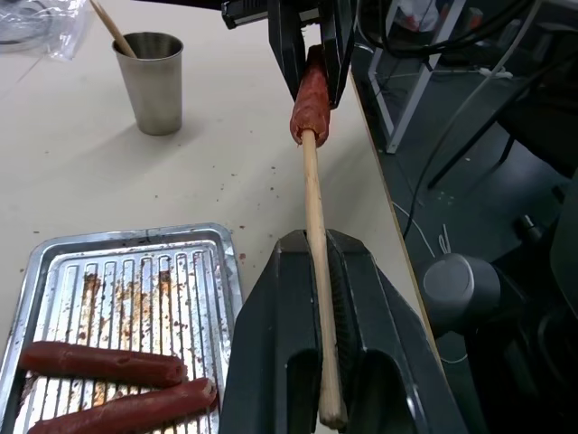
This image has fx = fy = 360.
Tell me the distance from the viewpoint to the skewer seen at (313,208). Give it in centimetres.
approximately 9.6 centimetres
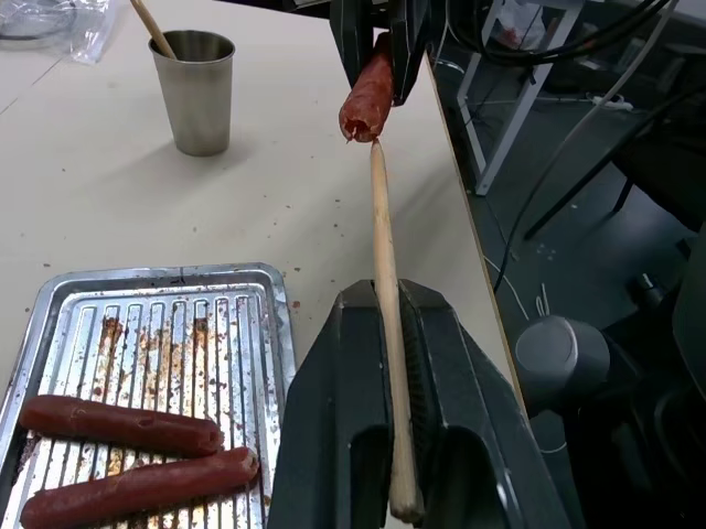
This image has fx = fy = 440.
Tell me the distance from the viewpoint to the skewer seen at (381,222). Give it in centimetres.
approximately 10.8 centimetres
